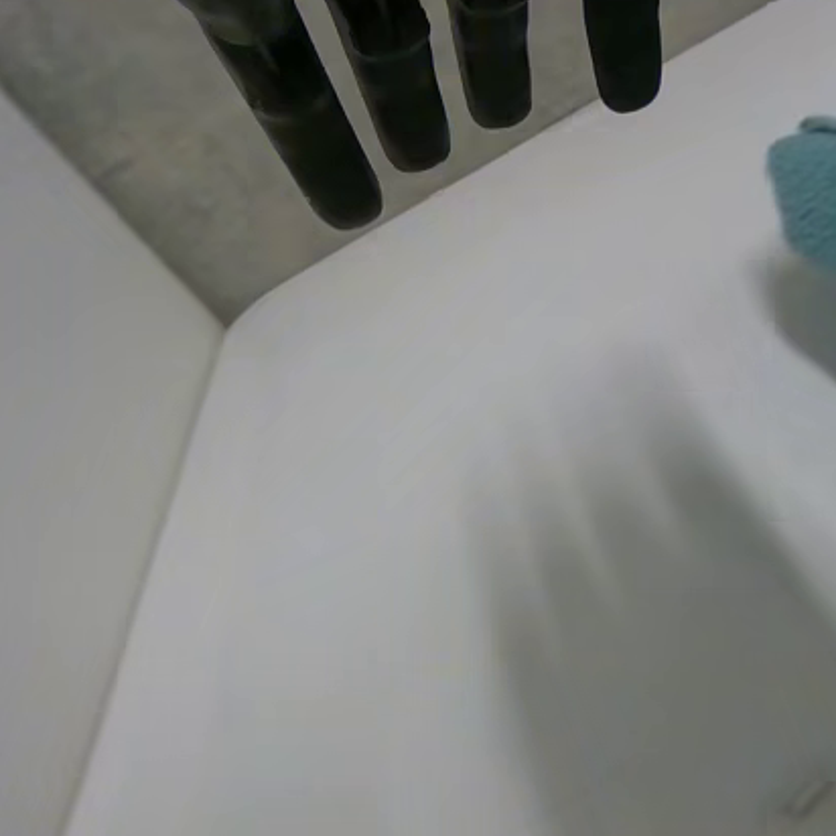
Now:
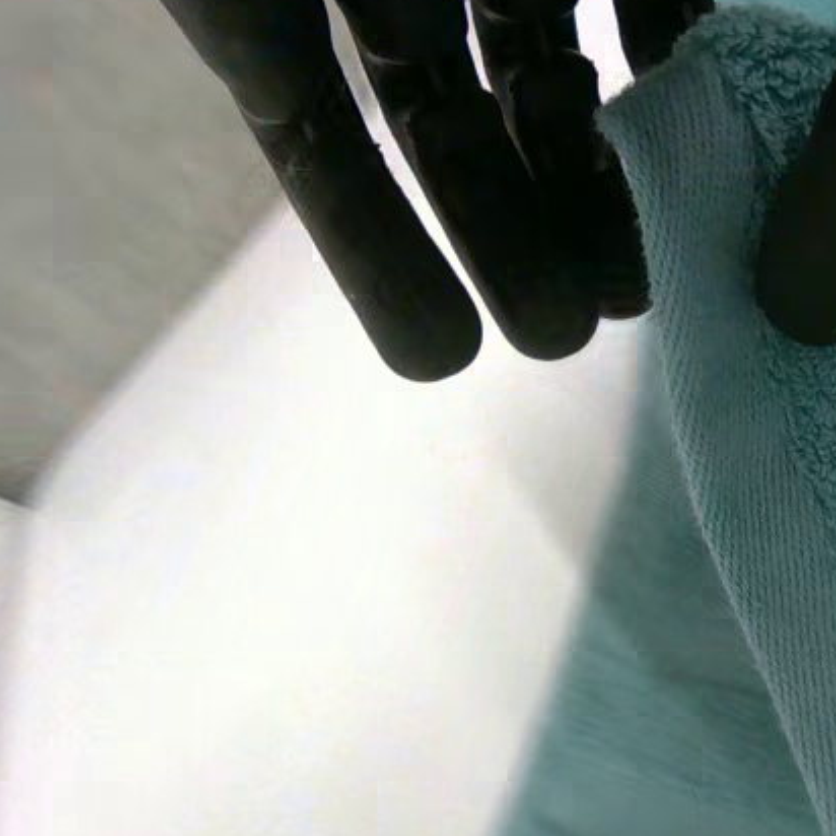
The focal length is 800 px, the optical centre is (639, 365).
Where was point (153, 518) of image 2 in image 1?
[344, 371]
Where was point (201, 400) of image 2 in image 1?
[408, 289]
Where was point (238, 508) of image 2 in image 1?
[427, 386]
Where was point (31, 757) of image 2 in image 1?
[201, 526]
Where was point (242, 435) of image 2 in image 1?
[442, 328]
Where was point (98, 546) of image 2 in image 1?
[288, 379]
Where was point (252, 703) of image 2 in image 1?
[410, 542]
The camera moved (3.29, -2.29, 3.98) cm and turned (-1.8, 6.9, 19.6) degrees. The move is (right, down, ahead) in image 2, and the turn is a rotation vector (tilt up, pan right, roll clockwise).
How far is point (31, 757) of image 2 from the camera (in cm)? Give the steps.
Same point in image 1: (201, 526)
Lens distortion: small
Corrected for the turn = (201, 526) rotated by (1.8, -6.9, -19.6) degrees = (156, 674)
Parallax in x = 156 - 31 = 125 px
Pixels from centre = 156 - 639 = -483 px
Depth = (focal length * move right - pixels from centre * move ahead) / parallax = (800 * 3.29 - (-483) * 3.98) / 125 = (2632 - (-1922.34)) / 125 = 4554.34 / 125 = 36.4 cm
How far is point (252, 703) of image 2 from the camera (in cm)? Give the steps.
Same point in image 1: (410, 542)
Lens distortion: small
Corrected for the turn = (410, 542) rotated by (1.8, -6.9, -19.6) degrees = (378, 607)
Parallax in x = 378 - 252 = 126 px
Pixels from centre = 378 - 639 = -261 px
Depth = (focal length * move right - pixels from centre * move ahead) / parallax = (800 * 3.29 - (-261) * 3.98) / 126 = (2632 - (-1038.78)) / 126 = 3670.78 / 126 = 29.1 cm
